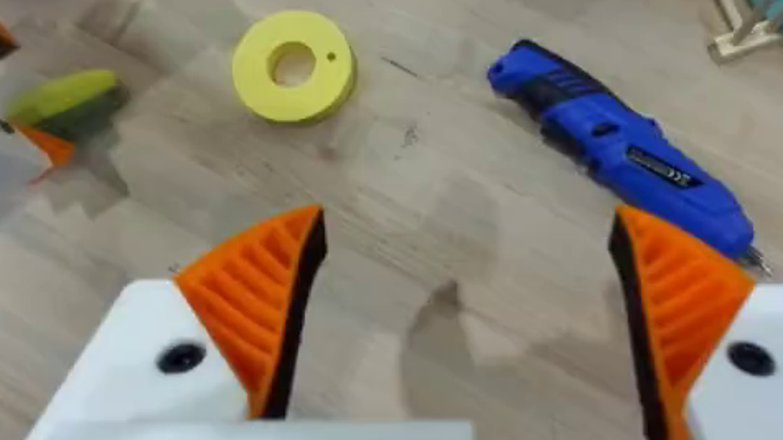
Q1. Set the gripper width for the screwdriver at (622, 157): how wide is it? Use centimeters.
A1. Somewhere near 5.4 cm.

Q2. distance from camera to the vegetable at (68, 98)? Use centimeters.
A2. The vegetable at (68, 98) sits about 43.2 cm away.

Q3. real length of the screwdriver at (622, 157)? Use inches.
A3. Looks like 8.0 in.

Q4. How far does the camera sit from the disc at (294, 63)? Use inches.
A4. It's about 18.0 in away.

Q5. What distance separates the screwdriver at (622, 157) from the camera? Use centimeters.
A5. I'd say 38.9 cm.

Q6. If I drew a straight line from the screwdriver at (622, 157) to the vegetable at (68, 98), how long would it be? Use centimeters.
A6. About 38.9 cm.

